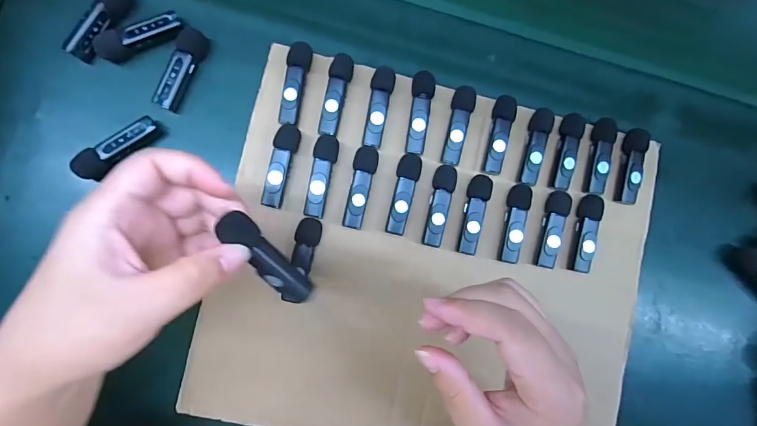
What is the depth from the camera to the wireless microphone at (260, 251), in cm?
21.3
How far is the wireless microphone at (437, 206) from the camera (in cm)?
31.8
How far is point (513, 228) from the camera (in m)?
0.32
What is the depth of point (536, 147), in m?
0.33
